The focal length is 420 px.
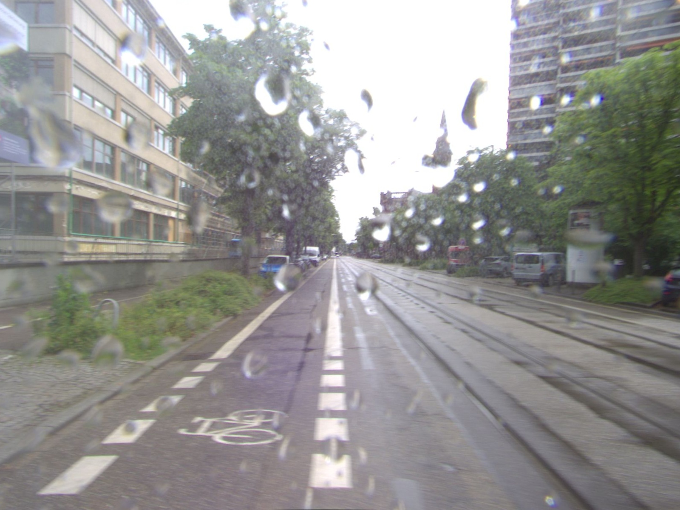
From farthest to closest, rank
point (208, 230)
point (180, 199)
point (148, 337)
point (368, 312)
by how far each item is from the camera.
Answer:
point (208, 230) > point (180, 199) > point (368, 312) > point (148, 337)

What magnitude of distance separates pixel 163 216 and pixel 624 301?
37868mm

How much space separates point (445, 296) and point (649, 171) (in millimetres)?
10359

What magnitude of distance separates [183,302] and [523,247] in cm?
4218

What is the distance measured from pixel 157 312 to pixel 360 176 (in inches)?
777

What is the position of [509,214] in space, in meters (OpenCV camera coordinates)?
(13.39, -3.04, 33.68)

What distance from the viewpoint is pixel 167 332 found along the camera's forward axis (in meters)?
7.27

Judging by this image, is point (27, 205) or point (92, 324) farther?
point (27, 205)

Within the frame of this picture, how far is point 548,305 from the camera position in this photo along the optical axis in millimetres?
14121

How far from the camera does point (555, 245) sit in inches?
1719

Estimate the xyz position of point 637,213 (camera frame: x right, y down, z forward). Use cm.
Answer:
(1273, -168, 1854)

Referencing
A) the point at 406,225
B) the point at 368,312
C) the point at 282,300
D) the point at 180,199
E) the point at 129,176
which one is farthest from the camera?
the point at 406,225

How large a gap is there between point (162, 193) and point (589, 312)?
40.2 m

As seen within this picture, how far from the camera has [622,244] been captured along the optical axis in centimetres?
2446

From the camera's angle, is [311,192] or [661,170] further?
[311,192]

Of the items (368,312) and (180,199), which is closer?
(368,312)

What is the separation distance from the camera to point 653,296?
16.5 m

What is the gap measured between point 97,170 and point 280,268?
15910 mm

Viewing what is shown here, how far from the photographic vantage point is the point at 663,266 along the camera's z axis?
24.4 m

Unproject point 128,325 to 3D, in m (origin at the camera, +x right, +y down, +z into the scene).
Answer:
(-3.59, 1.16, 6.90)

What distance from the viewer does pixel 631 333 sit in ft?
29.7

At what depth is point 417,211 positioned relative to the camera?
61.6 m

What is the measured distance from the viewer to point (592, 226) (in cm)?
2117
